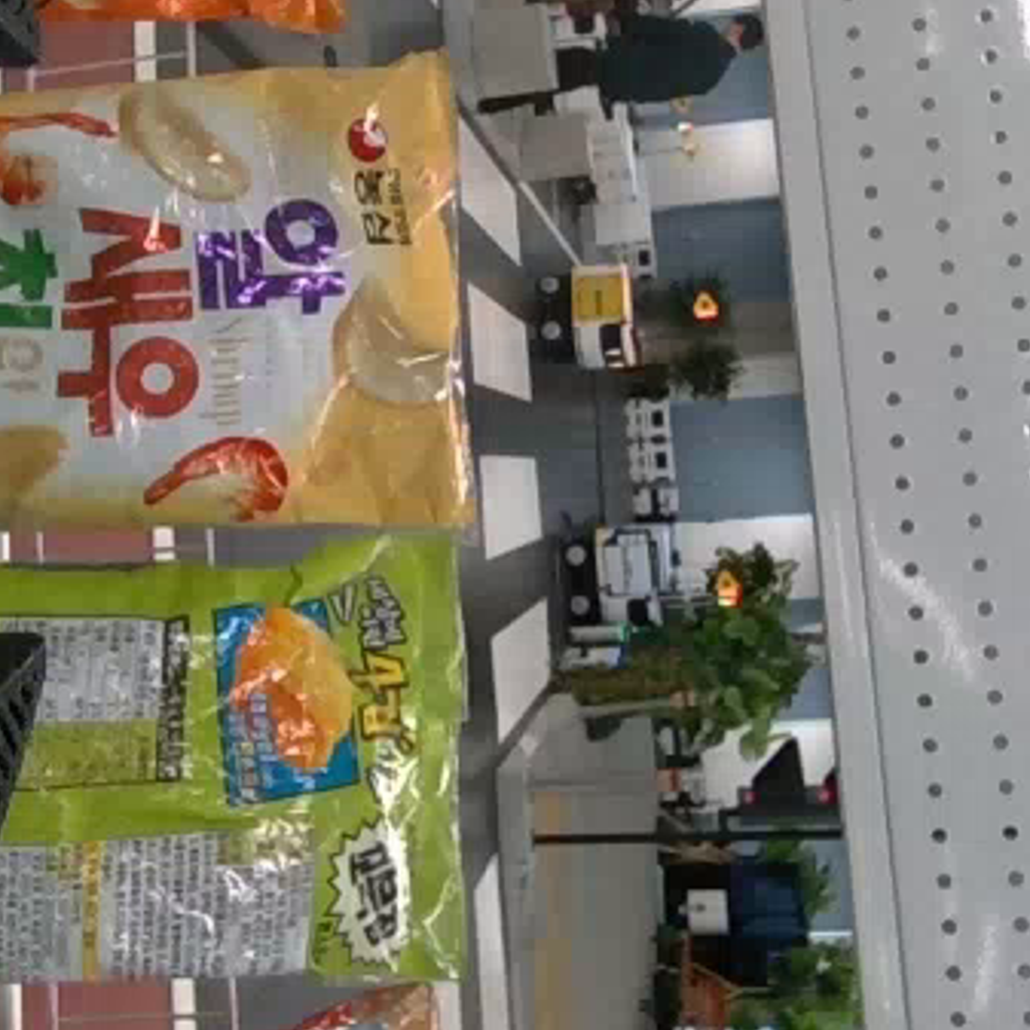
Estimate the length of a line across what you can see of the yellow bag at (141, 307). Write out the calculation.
True span ≈ 16.4 cm
Opposite edges: (138, 82), (145, 528)
Span in the image = sqrt((145 - 138)^2 + (528 - 82)^2) = 446 px
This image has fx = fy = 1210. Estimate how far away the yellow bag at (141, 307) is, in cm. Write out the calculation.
Depth = focal length * true span / span in the image = 1210 * 16.4 / 446 = 44.5 cm
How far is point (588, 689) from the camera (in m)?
6.837
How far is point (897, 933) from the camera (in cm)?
43.3
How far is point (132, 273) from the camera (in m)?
0.420
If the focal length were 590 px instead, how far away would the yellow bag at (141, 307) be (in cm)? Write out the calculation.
Depth = focal length * true span / span in the image = 590 * 16.4 / 446 = 21.7 cm
